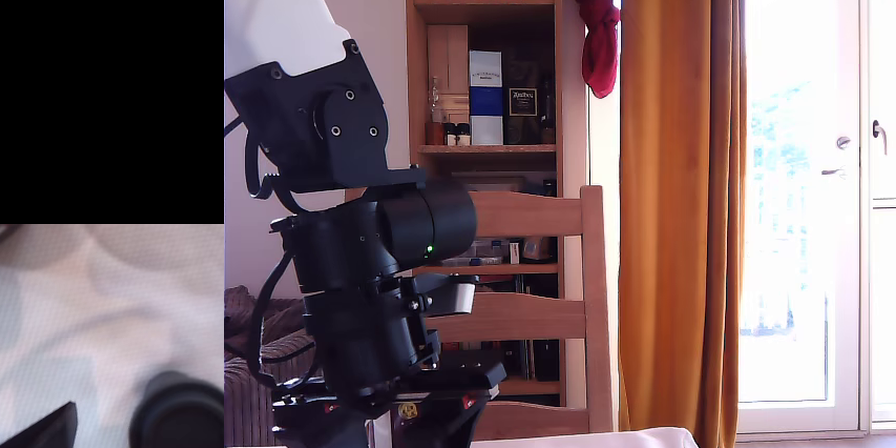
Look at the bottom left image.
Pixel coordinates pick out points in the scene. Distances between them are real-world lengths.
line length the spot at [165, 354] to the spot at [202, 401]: 4.1 cm
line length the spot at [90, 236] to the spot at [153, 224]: 2.8 cm
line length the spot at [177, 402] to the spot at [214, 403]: 1.4 cm
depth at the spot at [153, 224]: 16.3 cm
